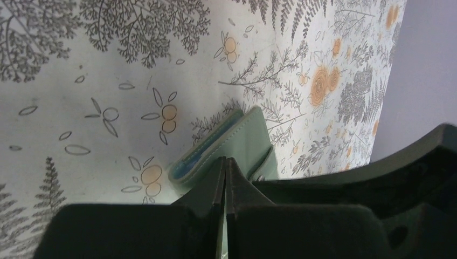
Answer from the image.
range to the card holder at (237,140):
16.2 cm.
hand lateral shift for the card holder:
0.8 cm to the right.
